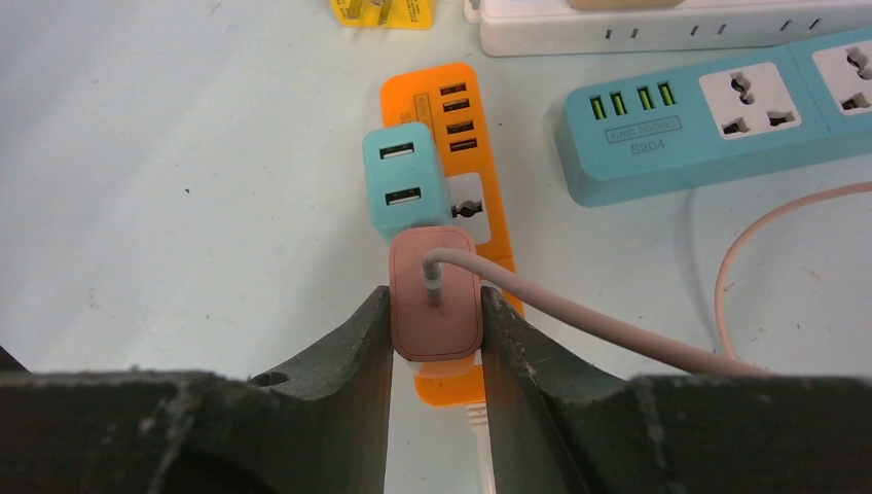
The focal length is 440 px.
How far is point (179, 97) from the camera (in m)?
0.276
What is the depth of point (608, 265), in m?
0.211
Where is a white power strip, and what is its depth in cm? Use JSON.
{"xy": [668, 26], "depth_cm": 22.0}
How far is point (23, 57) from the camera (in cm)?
30.6
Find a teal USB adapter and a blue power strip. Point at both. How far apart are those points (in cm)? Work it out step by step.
Teal USB adapter: pixel (404, 180), depth ≈ 15.4 cm
Blue power strip: pixel (710, 118), depth ≈ 19.3 cm
Difference across the image ≈ 13.6 cm
Depth difference = 19.3 - 15.4 = 3.9 cm
Total distance = sqrt(difference across the image^2 + depth difference^2) = sqrt(13.6^2 + 3.9^2) = 14.1 cm
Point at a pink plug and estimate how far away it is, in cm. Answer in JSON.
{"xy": [416, 324], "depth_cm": 12.5}
